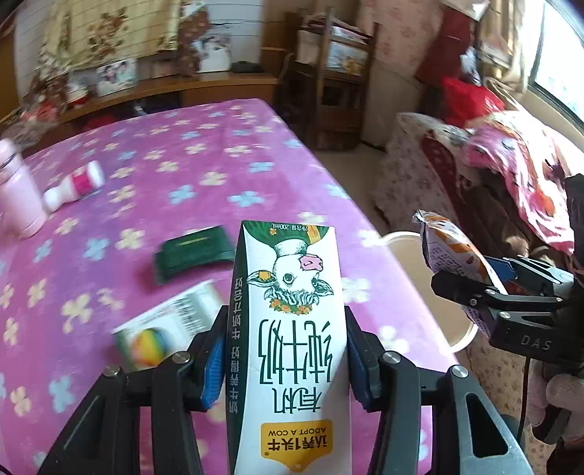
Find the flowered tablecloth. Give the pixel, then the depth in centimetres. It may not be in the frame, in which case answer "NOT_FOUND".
x=189, y=176, 34.9 cm
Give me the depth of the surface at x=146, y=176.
33.9 cm
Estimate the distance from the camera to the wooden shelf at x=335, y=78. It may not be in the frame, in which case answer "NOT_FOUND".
116.7 cm
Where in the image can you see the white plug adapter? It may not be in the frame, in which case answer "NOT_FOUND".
NOT_FOUND
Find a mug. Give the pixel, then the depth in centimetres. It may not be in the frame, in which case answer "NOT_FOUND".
NOT_FOUND
